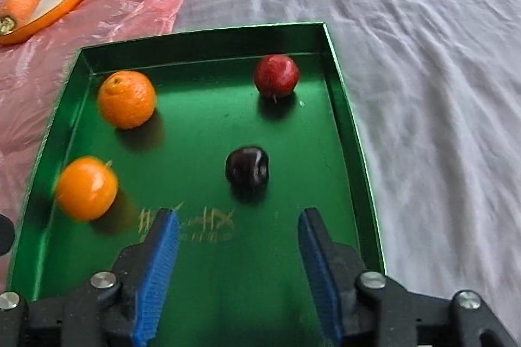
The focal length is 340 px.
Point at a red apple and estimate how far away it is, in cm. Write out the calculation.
Location: (276, 75)
Opposite edges: (268, 101), (283, 54)
Apparent span = √((283 − 268)² + (101 − 54)²) = 49 px
Actual span ≈ 3.6 cm
Depth = focal length × actual span ÷ apparent span = 340 × 3.6 ÷ 49 = 25.0 cm
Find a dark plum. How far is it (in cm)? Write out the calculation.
Location: (246, 167)
Opposite edges: (246, 146), (246, 191)
Apparent span = 191 − 146 = 45 px
Actual span ≈ 2.8 cm
Depth = focal length × actual span ÷ apparent span = 340 × 2.8 ÷ 45 = 21.2 cm
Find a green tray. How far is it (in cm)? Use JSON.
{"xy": [306, 155], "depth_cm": 22.5}
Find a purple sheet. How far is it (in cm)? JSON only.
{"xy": [465, 10], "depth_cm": 29.2}
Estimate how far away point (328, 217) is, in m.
0.197
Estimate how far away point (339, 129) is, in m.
0.229
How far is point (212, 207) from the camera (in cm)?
21.0
